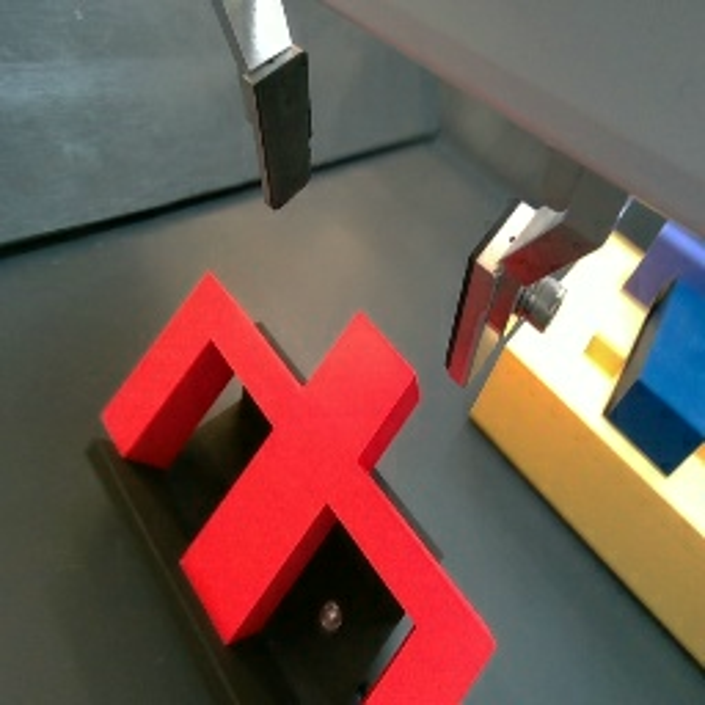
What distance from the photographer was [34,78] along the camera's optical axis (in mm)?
265

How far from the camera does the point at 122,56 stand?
11.85 inches

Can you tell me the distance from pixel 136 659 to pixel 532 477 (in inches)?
8.93

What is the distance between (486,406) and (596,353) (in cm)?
9.3

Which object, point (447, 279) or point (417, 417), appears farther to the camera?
point (447, 279)

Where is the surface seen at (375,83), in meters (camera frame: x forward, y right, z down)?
(0.483, 0.035, -0.227)

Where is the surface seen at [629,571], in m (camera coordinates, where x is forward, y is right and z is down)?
(0.243, 0.163, 0.094)

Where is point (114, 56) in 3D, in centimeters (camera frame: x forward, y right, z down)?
(29.8, -16.1, -15.5)

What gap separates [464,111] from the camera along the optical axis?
54.1cm

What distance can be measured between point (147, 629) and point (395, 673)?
0.340ft

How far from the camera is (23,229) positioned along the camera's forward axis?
0.26 meters

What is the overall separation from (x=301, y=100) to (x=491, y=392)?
0.603ft

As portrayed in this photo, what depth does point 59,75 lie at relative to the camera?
27.4 centimetres

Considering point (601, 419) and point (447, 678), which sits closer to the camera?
point (447, 678)

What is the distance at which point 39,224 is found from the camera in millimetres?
262

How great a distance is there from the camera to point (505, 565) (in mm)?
237

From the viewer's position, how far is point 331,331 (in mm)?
302

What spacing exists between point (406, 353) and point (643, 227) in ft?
1.07

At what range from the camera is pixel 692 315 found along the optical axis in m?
0.28

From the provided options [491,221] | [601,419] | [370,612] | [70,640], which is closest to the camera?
[70,640]

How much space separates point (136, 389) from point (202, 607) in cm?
7.4

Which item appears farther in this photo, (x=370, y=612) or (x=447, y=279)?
(x=447, y=279)

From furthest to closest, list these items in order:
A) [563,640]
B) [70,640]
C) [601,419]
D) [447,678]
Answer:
[601,419] > [563,640] > [70,640] > [447,678]
